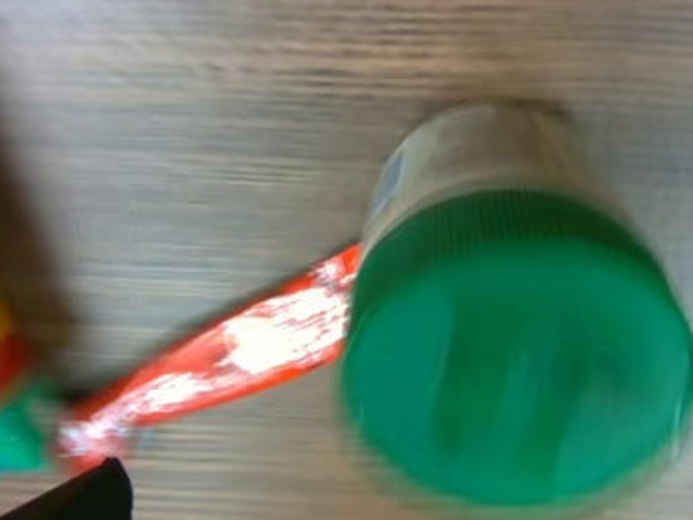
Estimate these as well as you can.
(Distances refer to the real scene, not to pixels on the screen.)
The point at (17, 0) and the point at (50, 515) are fourteen centimetres apart.
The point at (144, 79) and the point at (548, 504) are fifteen centimetres apart.
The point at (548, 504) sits eleven centimetres from the camera.
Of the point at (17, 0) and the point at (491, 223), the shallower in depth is the point at (491, 223).
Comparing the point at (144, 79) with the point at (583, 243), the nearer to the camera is the point at (583, 243).
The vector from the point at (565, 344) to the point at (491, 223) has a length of two centimetres.
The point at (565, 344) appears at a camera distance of nine centimetres.
